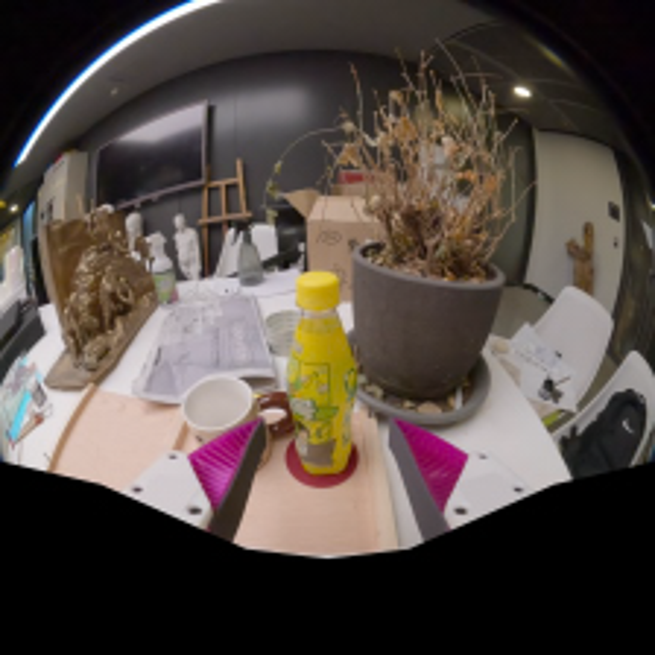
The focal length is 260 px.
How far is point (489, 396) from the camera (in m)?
0.365
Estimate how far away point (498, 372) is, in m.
0.415
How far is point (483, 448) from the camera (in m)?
0.278
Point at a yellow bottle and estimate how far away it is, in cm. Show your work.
Position in the image: (323, 375)
Edges: (288, 372), (355, 372)
Size in the image = 355 − 288 = 67 px
Physical size ≈ 5.3 cm
Depth = focal length × physical size / size in the image = 260 × 5.3 / 67 = 20.6 cm
